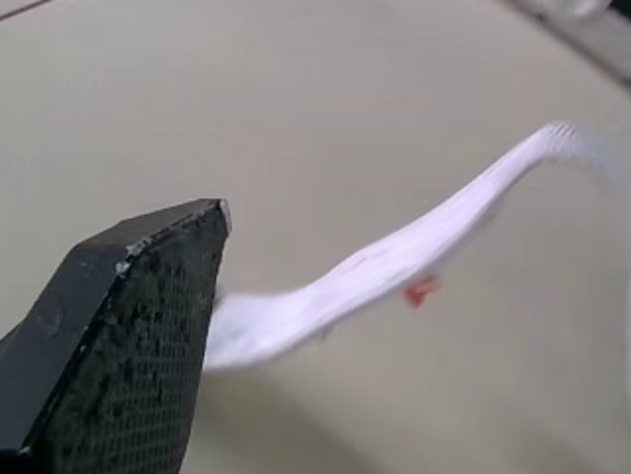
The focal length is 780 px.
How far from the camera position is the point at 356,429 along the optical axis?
0.183 m

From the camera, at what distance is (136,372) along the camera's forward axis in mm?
75

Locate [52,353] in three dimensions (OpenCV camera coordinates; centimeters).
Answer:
(-2.1, 0.9, 6.7)

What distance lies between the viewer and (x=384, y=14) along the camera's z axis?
0.300m

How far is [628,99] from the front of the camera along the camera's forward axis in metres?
0.331

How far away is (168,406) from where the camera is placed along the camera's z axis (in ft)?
0.275

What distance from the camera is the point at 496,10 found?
0.335 metres

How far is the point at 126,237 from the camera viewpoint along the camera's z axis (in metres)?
0.082

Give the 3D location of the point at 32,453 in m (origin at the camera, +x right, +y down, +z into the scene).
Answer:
(-0.020, 0.016, 0.061)

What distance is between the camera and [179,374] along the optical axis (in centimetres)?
8.8

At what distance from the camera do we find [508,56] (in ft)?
1.031

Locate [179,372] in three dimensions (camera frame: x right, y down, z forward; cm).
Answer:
(-1.4, 1.4, 8.7)
